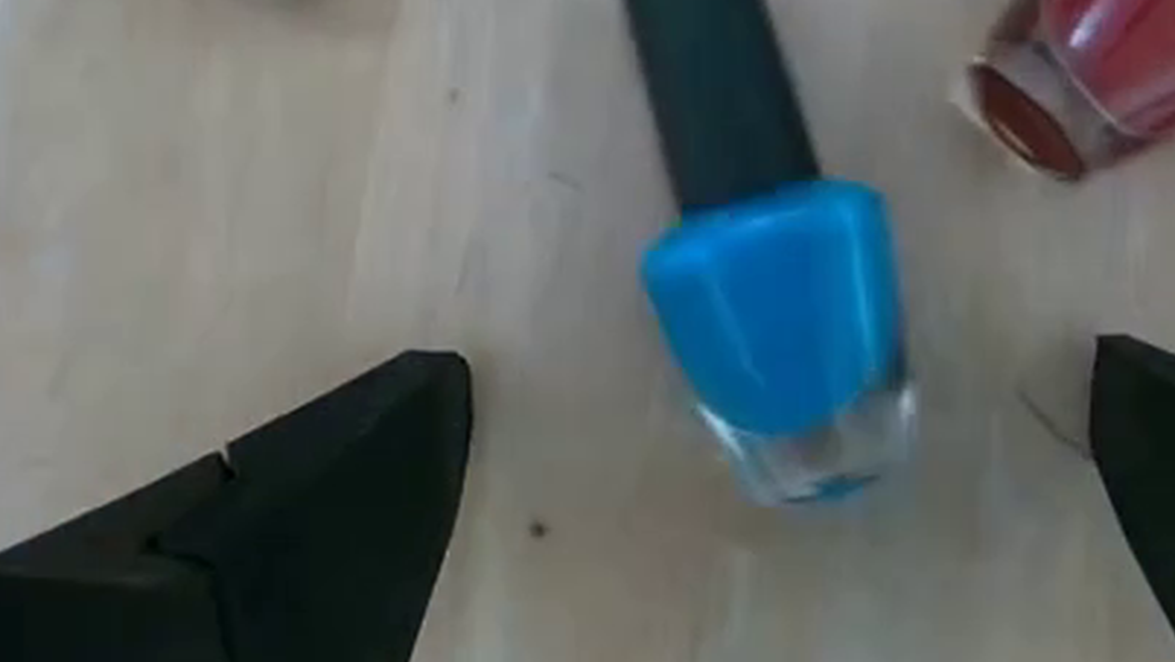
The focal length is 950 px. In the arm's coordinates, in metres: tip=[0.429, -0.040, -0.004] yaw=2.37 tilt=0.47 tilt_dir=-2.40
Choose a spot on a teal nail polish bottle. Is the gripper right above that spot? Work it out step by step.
Teal nail polish bottle: pixel (768, 298)
Where the gripper would land: (777, 366)
Error right in the image ~ -0.003 m
Error up in the image ~ 0.007 m
Image right, in the arm's axes = (cos(yaw), sin(yaw)) = (cos(2.37), sin(2.37)) = (-0.717, 0.697)
Image up, in the arm's axes = (-sin(yaw), cos(yaw)) = (-0.697, -0.717)
Move = error right * image right + error up * image up = -0.003 * (-0.717, 0.697) + 0.007 * (-0.697, -0.717) = (-0.003, -0.007) m
Target = tip + move = (0.429, -0.040) + (-0.003, -0.007) = (0.426, -0.047) m
Length of the move = sqrt((-0.003)**2 + (-0.007)**2) = 0.008 m
Lined up (within 0.02 m)? 0.008 < 0.02, so yes
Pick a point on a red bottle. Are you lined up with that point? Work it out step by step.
Red bottle: pixel (1150, 1)
Where the gripper would land: (777, 366)
Error right in the image ~ 0.037 m
Error up in the image ~ 0.038 m
Image right, in the arm's axes = (cos(yaw), sin(yaw)) = (cos(2.37), sin(2.37)) = (-0.717, 0.697)
Image up, in the arm's axes = (-sin(yaw), cos(yaw)) = (-0.697, -0.717)
Move = error right * image right + error up * image up = 0.037 * (-0.717, 0.697) + 0.038 * (-0.697, -0.717) = (-0.053, -0.001) m
Target = tip + move = (0.429, -0.040) + (-0.053, -0.001) = (0.376, -0.041) m
Length of the move = sqrt((-0.053)**2 + (-0.001)**2) = 0.053 m
Lined up (within 0.02 m)? 0.053 >= 0.02, so no
